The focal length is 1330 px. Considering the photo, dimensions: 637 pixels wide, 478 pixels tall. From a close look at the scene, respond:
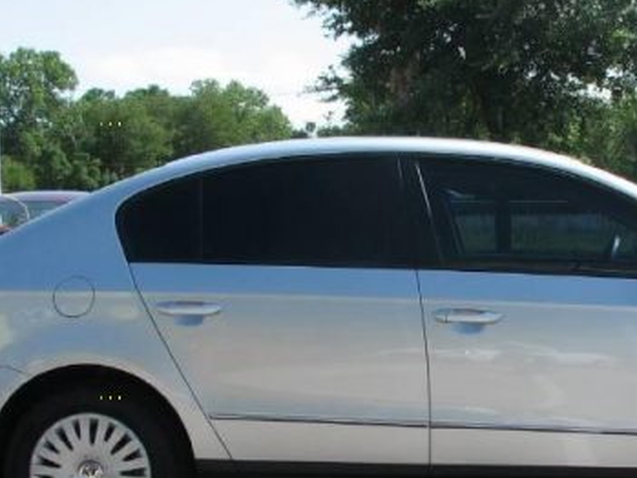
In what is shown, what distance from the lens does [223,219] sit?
583cm

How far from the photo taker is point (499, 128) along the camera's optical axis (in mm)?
23618

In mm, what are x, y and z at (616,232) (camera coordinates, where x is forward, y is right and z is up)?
(5532, 1256, 30)

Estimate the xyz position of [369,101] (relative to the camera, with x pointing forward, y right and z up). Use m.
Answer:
(25.14, 0.97, 2.58)

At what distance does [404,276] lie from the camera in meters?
5.56

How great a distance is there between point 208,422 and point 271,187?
104cm

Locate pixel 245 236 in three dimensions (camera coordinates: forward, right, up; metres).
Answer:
(5.78, -0.31, 0.01)

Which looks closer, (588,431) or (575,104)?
(588,431)

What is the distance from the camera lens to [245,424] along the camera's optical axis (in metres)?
5.64

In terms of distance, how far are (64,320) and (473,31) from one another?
689 inches

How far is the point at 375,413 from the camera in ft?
18.1

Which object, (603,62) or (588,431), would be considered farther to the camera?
(603,62)

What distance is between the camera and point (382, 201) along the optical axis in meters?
5.71

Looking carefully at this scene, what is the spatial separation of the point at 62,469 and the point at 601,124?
20.2 meters

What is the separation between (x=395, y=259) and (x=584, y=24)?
55.4 ft

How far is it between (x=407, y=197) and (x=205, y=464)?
4.69 ft

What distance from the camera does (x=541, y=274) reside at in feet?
18.0

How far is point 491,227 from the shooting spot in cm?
563

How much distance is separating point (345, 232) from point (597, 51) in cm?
1777

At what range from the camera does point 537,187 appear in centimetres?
564

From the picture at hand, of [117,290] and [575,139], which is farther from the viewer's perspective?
[575,139]
